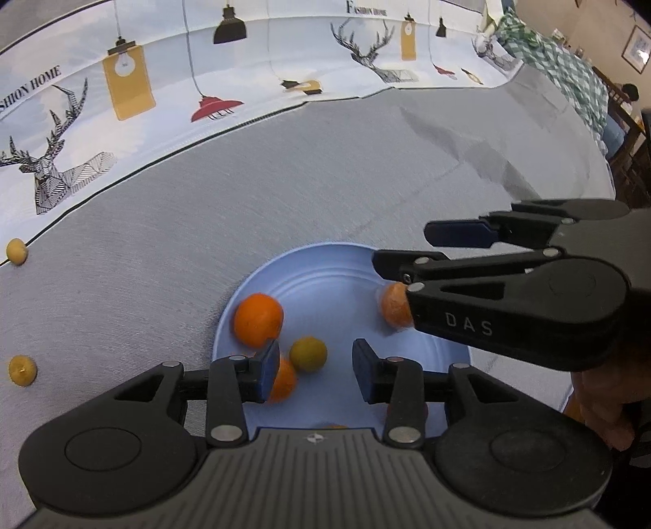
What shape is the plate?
The plate is round.
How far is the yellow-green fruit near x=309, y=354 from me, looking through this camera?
About 208 millimeters.
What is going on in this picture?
Black grippers are positioned over a plate with small orange and yellow-green fruits, on a table with a grey cover and a strip of cloth printed with deer and lamps.
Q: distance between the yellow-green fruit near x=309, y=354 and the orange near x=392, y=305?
About 74 millimeters, straight-line.
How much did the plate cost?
Can't tell from the photo.
